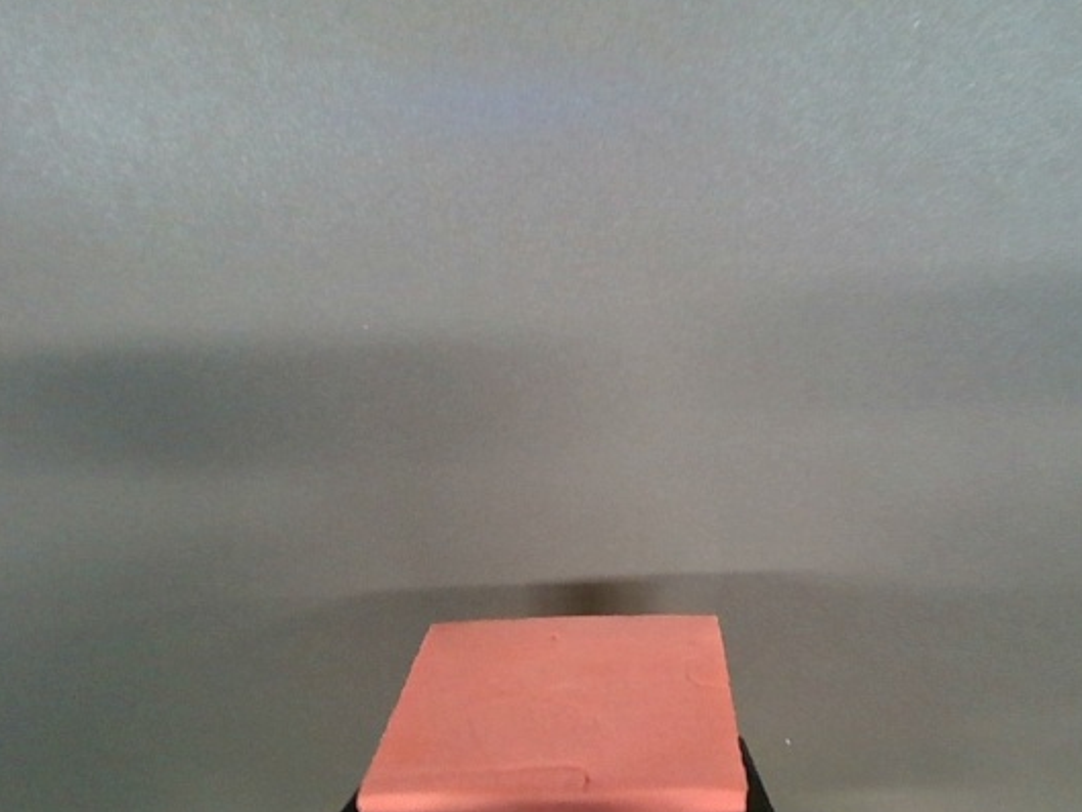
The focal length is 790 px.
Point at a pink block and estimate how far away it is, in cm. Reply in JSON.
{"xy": [555, 788], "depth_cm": 11.8}
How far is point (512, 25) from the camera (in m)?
0.170
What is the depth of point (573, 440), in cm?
19.7
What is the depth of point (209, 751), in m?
0.225
